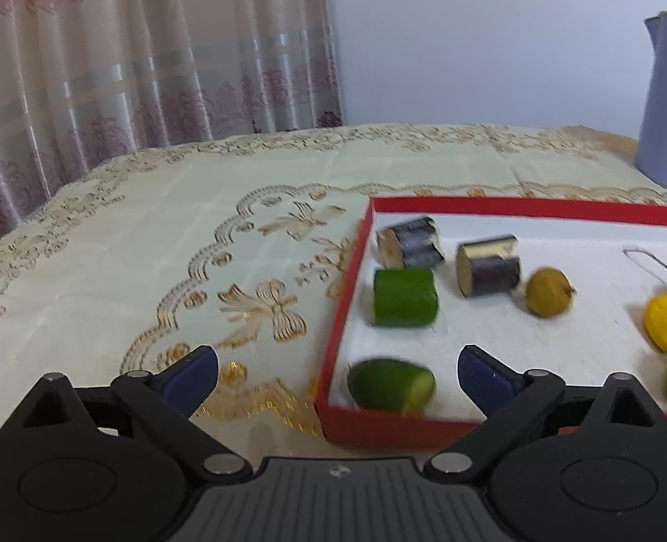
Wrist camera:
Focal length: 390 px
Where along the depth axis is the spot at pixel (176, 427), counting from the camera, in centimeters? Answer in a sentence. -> The estimated depth of the spot at pixel (176, 427) from the camera is 7.2 centimeters.
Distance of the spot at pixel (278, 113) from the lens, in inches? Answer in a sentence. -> The distance from the camera to the spot at pixel (278, 113) is 44.7 inches.
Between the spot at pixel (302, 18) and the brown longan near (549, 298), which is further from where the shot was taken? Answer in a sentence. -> Between the brown longan near (549, 298) and the spot at pixel (302, 18), the one lying at greater depth is the spot at pixel (302, 18).
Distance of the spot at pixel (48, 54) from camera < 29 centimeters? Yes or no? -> No.
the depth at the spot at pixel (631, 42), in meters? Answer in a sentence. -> Measured from the camera, the spot at pixel (631, 42) is 0.702 meters away.
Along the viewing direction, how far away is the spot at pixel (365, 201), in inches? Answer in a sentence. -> From where the picture was taken, the spot at pixel (365, 201) is about 14.3 inches away.
